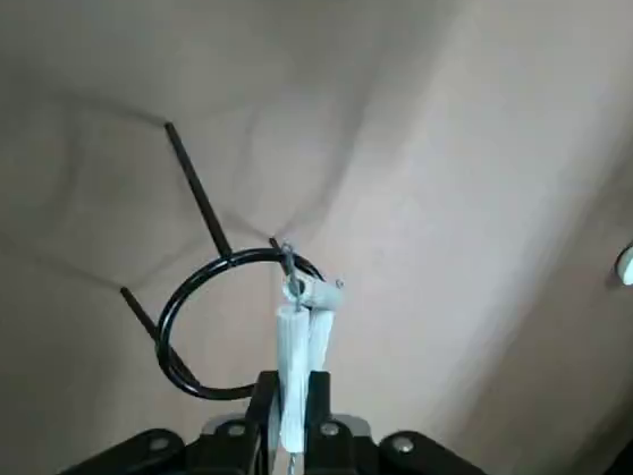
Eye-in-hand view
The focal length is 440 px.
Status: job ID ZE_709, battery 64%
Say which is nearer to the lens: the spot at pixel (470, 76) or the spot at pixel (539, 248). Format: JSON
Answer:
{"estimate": "spot at pixel (470, 76)"}
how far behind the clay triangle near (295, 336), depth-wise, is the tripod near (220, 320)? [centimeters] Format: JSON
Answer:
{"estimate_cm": 20.4}
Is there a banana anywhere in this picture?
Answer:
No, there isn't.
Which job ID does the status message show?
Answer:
ZE_709
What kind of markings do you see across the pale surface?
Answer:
Soft, dark shadows
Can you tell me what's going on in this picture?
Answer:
A black gripper is holding white tubes joined by twisted wire, next to a black ring with rod-like legs on a pale surface.
